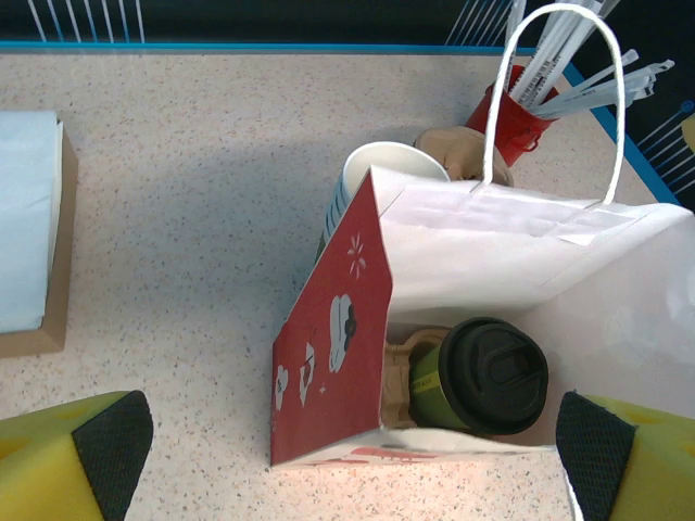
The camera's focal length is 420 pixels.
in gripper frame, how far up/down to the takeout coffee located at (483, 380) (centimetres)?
14.1 down
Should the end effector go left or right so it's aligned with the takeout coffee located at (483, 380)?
right
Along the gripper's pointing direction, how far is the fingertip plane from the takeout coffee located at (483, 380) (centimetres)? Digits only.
16.4
